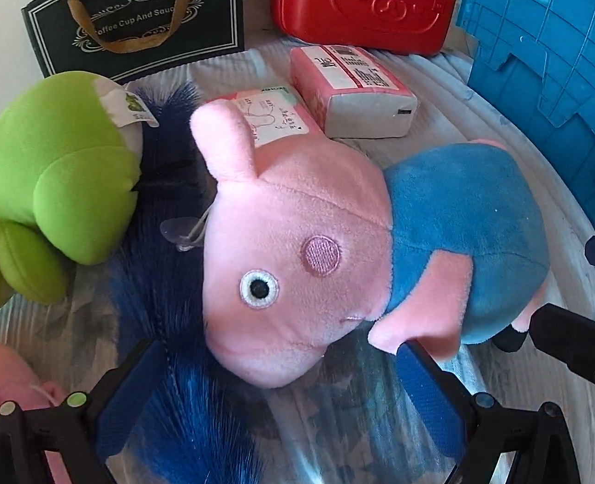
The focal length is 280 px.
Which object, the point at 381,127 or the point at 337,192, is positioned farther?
the point at 381,127

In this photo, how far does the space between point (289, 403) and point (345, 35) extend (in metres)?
0.45

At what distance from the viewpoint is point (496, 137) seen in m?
0.28

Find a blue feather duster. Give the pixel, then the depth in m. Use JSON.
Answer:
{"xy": [186, 417], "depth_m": 0.107}

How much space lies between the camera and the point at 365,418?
126mm

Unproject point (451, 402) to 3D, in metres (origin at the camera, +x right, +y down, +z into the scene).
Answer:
(0.046, 0.045, 0.064)

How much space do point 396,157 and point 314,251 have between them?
0.549 feet

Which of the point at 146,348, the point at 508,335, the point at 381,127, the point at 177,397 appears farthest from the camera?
the point at 381,127

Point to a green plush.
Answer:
[33, 186]

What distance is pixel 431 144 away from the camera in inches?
9.86

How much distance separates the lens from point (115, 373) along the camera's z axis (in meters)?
0.07

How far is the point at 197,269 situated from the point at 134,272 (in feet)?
0.12

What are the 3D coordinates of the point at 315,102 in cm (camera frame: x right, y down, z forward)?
(1.8, -12.6, 23.7)

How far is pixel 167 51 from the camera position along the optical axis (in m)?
0.29

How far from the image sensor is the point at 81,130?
0.10 m

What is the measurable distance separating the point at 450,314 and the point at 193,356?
11.5 cm

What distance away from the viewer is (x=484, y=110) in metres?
0.31

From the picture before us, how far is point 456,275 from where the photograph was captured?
0.332ft

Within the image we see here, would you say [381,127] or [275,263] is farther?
[381,127]

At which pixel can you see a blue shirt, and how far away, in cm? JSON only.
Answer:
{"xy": [467, 204], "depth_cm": 10.7}
